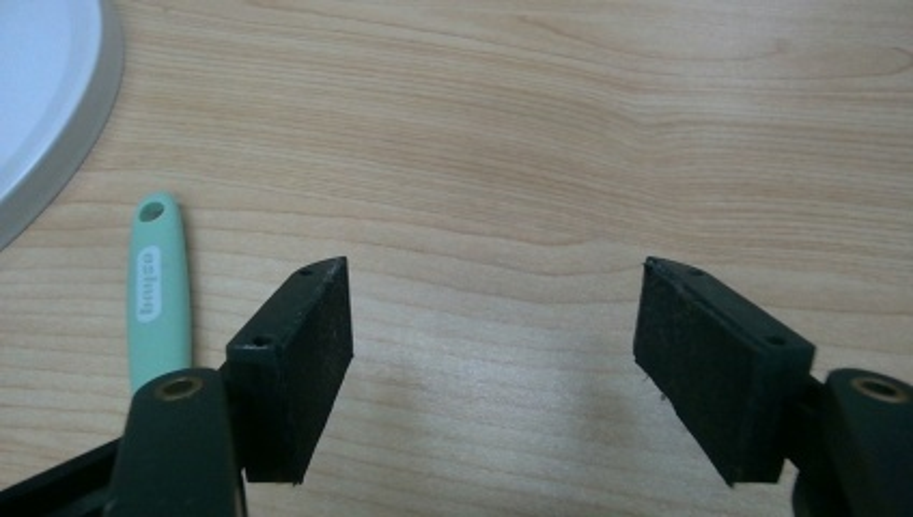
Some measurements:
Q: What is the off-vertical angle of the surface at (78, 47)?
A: 88°
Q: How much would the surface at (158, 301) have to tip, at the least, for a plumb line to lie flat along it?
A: 83°
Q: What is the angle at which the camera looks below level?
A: 64°
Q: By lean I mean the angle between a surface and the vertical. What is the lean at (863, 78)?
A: 90°
